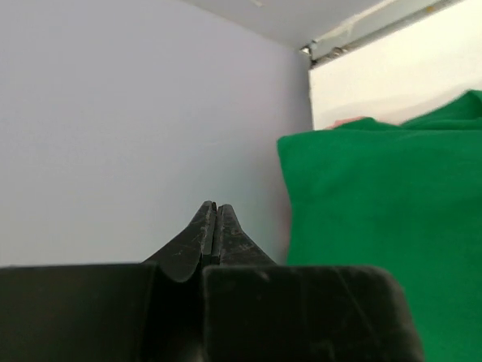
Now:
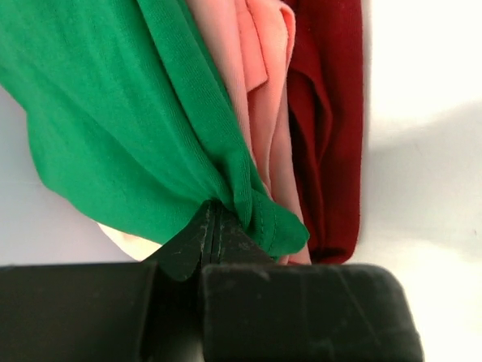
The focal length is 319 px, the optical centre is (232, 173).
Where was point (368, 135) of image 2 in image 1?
out of view
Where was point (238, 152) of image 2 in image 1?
out of view
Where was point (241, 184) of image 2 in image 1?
out of view
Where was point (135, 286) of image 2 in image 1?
on the gripper
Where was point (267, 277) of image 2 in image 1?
on the gripper
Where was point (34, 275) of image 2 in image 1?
on the gripper
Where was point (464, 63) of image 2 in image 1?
out of view
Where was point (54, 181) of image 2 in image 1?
hidden
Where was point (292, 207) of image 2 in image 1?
out of view
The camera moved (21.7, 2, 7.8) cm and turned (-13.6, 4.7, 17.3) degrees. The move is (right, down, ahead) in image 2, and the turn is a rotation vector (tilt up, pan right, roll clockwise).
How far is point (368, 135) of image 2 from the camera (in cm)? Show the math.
Match in image 1: out of view, so can't triangulate
Depth by eye ≈ 12.7 cm
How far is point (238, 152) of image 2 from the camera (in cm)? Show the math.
Match in image 1: out of view, so can't triangulate
Depth by eye ≈ 11.8 cm
